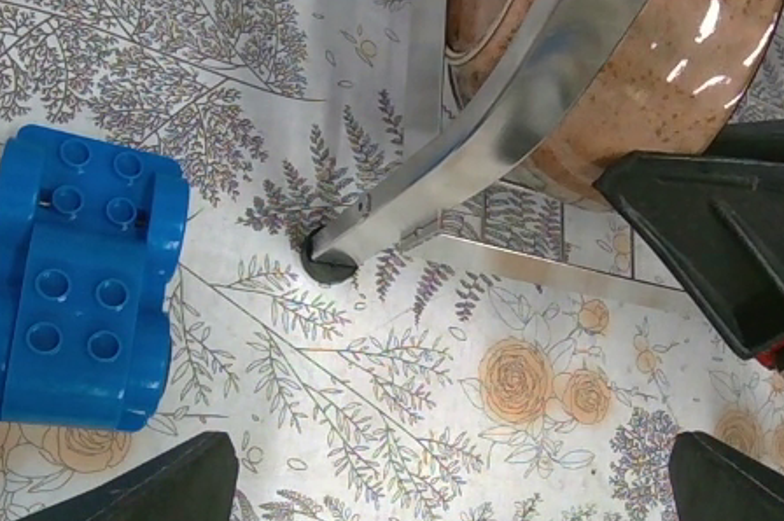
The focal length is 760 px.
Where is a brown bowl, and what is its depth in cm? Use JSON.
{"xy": [662, 97], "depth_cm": 21.3}
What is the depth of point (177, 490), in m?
0.117
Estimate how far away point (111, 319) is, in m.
0.225
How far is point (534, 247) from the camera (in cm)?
35.6
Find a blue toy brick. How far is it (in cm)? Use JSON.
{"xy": [69, 324], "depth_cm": 22.0}
